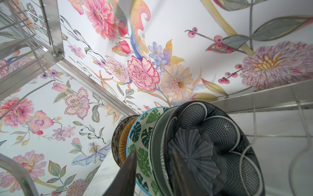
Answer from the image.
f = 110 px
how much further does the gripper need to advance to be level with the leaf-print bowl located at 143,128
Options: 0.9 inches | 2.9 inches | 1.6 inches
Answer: 2.9 inches
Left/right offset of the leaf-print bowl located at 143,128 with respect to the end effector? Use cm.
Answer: left by 1.6 centimeters
